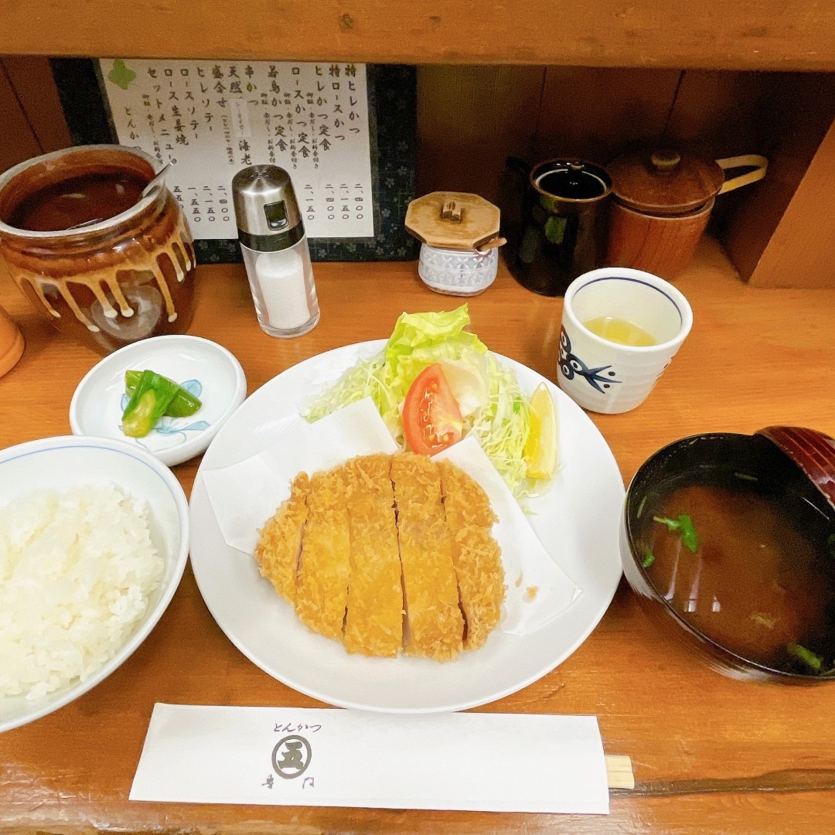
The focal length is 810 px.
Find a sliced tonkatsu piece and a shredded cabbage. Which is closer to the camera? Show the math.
Sliced tonkatsu piece: at (426, 560), depth ≈ 45.9 cm
Shredded cabbage: at (423, 352), depth ≈ 55.2 cm
Comparison: 45.9 < 55.2
Answer: sliced tonkatsu piece
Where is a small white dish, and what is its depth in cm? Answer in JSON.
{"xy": [175, 366], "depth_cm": 57.7}
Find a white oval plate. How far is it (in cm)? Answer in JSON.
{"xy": [410, 678], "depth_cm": 42.8}
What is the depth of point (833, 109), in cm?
52.8
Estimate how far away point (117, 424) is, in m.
0.544
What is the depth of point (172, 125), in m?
0.570
